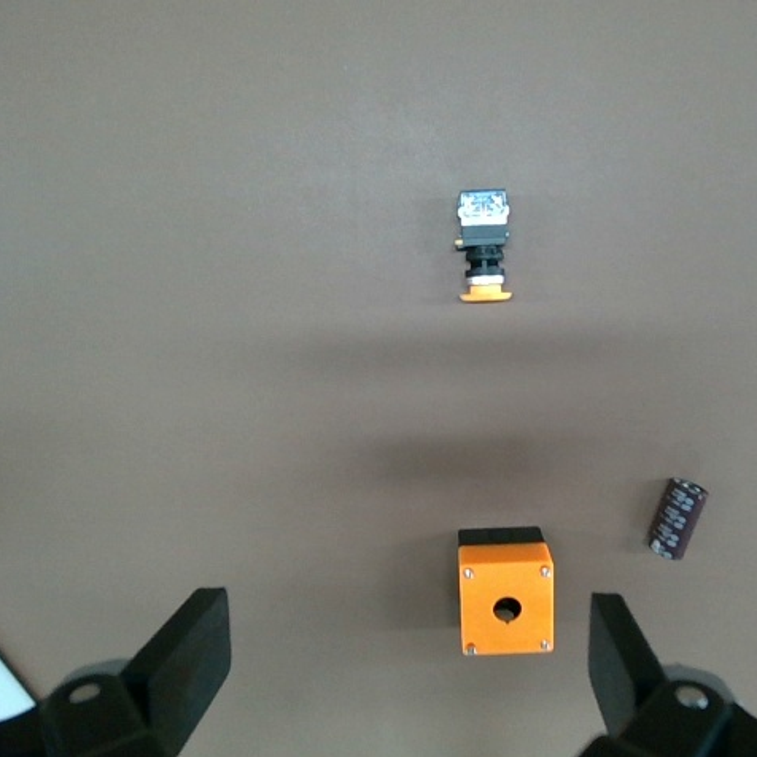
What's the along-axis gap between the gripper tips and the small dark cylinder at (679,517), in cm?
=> 32.6 cm
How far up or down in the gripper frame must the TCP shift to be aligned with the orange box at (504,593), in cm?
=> down 13.5 cm
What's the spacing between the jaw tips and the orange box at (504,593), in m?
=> 0.326 m
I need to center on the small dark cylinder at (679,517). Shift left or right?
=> right
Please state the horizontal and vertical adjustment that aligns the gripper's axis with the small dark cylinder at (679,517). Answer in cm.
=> right 19.6 cm, down 8.7 cm
